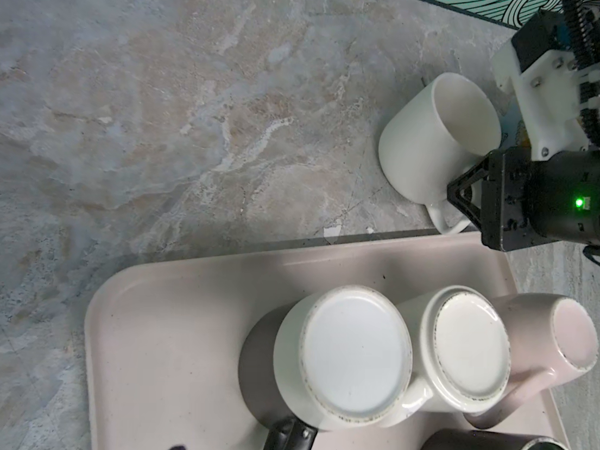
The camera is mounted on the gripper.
which farther the pink tray at pixel 159,322 or the upside-down black-and-white mug at pixel 339,356 = The pink tray
viewer distance to the white mug at pixel 436,142 = 30.7 cm
the surface at 257,419 z-depth = 25.3 cm
the surface at 32,386 camera depth = 23.1 cm
d(the white mug at pixel 436,142, the surface at 335,187) = 9.9 cm
Distance (the surface at 49,238, the pink tray at pixel 159,322) = 8.4 cm
straight-line distance the surface at 257,419 to the upside-down black-and-white mug at pixel 339,356 = 10.6 cm
